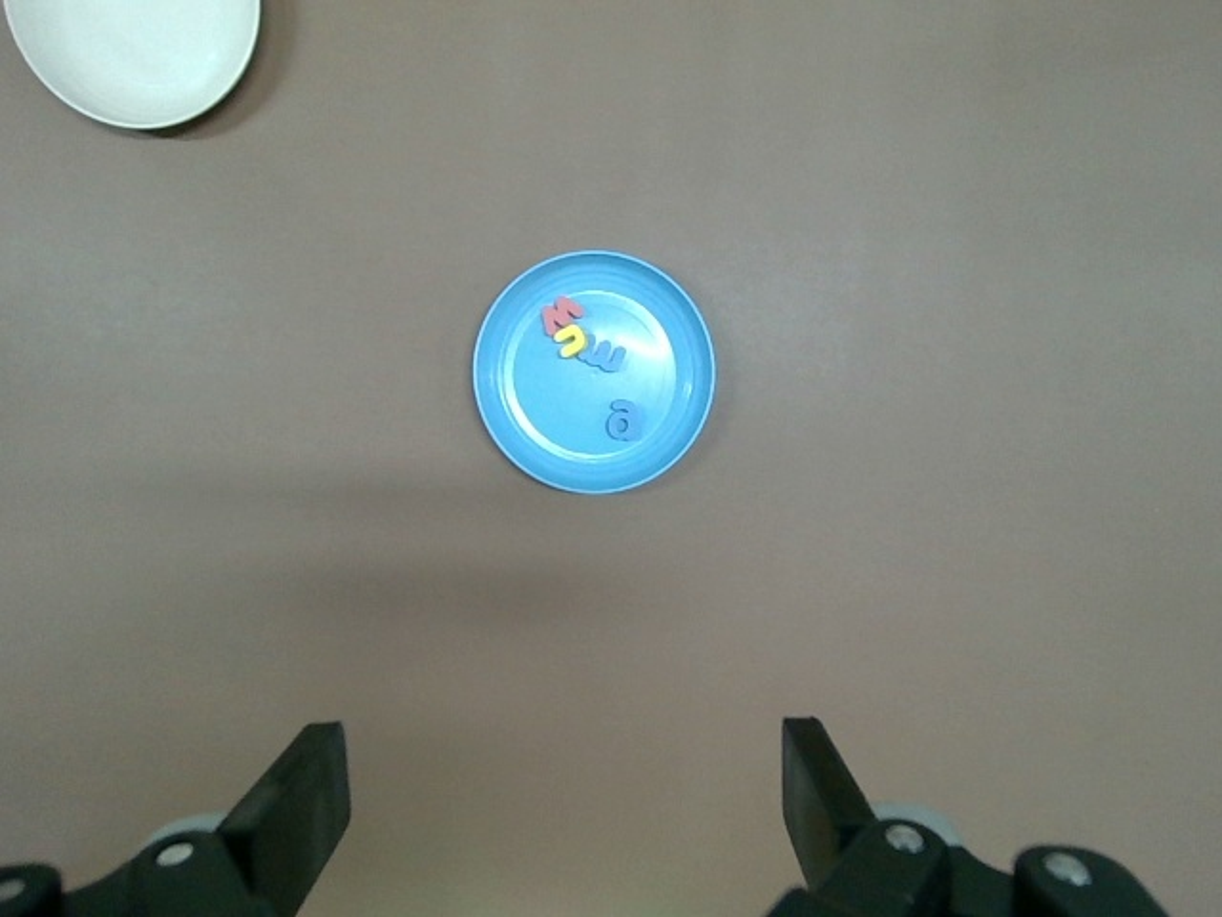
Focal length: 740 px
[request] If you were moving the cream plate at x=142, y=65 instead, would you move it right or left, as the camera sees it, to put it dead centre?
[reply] Right.
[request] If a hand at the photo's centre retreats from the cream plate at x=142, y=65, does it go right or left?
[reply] Right.
